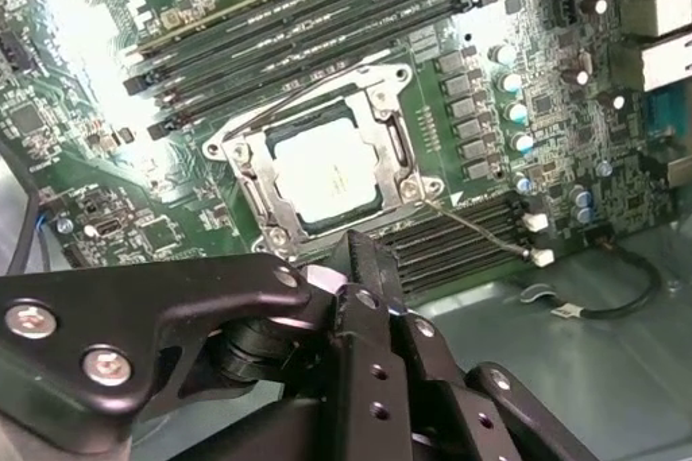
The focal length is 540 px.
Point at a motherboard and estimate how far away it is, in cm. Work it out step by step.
Position in the image: (189, 112)
Edges: (2, 136), (685, 136)
Size in the image = 685 - 2 = 683 px
True size ≈ 32.4 cm
Distance from the camera = focal length × true size / size in the image = 540 × 32.4 / 683 = 25.6 cm
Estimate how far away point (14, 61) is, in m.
0.237
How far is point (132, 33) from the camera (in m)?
0.233
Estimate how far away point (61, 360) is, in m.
0.067
